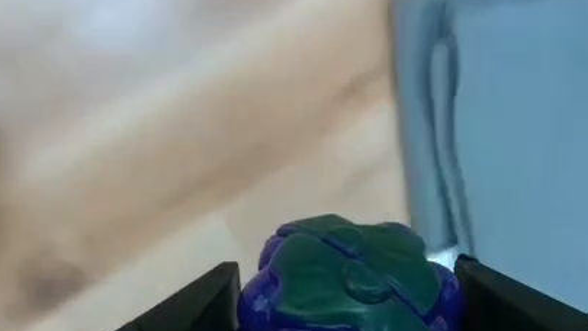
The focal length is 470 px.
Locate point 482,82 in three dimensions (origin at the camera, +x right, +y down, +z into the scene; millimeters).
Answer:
(62, -27, 156)

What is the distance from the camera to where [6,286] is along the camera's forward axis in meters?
0.15

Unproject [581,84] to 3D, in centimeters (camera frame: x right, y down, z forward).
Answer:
(9.9, -2.8, 16.2)

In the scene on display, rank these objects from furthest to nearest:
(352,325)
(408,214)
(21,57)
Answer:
(408,214), (21,57), (352,325)

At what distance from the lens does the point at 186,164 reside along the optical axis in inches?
6.26

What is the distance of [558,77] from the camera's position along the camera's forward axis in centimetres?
16.1

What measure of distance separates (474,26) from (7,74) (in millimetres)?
147

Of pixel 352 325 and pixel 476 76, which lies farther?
pixel 476 76

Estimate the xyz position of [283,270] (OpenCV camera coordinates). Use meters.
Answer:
(-0.002, 0.020, 0.087)

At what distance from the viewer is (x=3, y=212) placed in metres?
0.15

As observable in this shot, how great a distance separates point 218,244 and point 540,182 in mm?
117

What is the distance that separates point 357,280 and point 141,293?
104 millimetres

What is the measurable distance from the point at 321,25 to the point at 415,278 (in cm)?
10.1

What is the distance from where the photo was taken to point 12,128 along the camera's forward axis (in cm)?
15.0

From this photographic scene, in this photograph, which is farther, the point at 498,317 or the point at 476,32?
the point at 476,32

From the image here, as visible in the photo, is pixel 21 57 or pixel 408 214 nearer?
pixel 21 57

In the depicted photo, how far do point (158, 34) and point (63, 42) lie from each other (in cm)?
2.9

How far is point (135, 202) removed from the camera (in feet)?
0.52

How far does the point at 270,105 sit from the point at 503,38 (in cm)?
7.9

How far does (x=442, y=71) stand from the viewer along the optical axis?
0.15m

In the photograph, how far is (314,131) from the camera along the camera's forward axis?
164mm

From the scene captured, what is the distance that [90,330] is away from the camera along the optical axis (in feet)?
0.53

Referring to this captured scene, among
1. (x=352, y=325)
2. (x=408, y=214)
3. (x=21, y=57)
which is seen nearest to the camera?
(x=352, y=325)
